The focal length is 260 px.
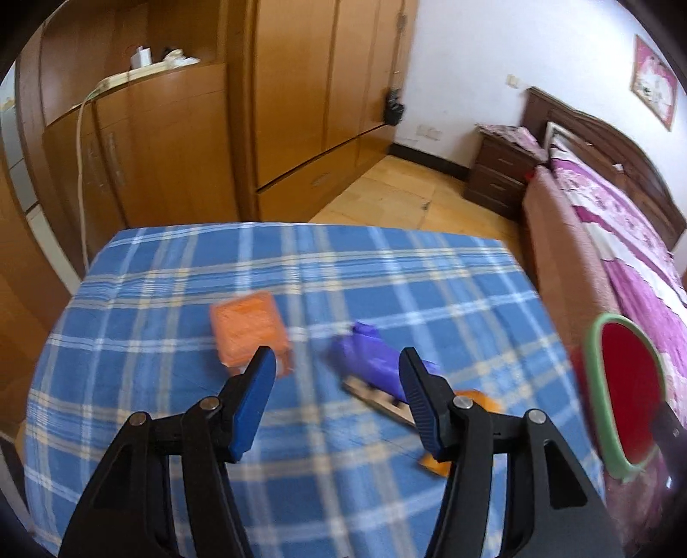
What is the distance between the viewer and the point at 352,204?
1.40 meters

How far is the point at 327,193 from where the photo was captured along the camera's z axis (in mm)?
1234

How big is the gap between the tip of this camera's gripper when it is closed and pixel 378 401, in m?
0.07

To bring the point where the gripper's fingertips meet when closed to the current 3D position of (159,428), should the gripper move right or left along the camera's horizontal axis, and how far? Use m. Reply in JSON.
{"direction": "left", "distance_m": 0.058}

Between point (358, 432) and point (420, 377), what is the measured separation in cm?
10.0

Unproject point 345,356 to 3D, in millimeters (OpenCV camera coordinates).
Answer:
(4, 51, 181)

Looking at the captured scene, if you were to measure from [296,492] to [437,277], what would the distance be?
0.24 metres

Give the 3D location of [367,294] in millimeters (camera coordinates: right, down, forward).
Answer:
(26, 10, 247)

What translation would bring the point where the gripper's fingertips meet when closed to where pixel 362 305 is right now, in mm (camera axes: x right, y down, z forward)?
(20, -15, 107)

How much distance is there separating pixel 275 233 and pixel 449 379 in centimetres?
23.4

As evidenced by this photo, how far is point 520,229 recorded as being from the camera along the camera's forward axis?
54.91 inches

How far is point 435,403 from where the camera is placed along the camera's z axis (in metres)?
0.08

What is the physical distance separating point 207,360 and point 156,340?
0.182ft

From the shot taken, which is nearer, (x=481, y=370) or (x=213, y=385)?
(x=213, y=385)

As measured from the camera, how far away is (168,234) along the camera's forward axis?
0.27 m

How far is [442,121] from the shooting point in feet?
5.33

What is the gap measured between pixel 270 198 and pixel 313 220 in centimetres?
42.9

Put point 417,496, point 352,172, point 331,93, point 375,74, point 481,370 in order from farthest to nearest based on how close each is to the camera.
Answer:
point 352,172 > point 375,74 > point 331,93 > point 481,370 > point 417,496

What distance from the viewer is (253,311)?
0.17 m

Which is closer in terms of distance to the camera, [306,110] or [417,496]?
[417,496]

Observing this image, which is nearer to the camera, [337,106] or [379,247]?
[379,247]

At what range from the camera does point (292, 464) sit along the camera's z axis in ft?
0.47

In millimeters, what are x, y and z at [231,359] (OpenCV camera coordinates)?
(-65, 46, 145)

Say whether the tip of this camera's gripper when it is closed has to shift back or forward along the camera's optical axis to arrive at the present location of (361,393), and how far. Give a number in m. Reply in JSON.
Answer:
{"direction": "forward", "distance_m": 0.047}

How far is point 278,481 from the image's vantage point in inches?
5.20

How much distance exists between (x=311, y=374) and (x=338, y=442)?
0.06 meters

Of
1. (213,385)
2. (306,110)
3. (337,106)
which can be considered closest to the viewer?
(213,385)
